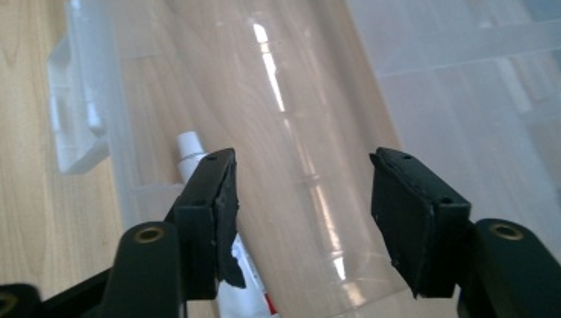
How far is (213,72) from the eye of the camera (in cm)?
25.2

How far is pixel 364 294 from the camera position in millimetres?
232

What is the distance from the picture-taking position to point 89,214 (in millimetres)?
208

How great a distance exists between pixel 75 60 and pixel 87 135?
0.03 m

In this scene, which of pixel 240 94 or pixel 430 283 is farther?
pixel 240 94

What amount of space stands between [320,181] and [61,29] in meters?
0.22

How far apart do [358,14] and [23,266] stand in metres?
0.31

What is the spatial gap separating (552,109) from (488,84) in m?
0.07

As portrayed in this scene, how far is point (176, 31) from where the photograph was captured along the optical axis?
10.02 inches

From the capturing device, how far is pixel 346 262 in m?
0.23

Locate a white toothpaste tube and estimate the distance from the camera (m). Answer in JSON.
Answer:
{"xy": [251, 291], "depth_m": 0.209}

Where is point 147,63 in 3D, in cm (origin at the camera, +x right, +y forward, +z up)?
(-9.8, 24.3, 7.1)

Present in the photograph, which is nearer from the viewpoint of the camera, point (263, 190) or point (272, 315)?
point (272, 315)

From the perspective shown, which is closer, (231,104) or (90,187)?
(90,187)

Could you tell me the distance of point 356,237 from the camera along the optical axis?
0.791 feet

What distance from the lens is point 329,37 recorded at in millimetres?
282

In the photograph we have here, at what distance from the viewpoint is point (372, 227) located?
0.25 m

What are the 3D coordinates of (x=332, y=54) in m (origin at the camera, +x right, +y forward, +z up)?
(0.044, 0.278, 0.088)
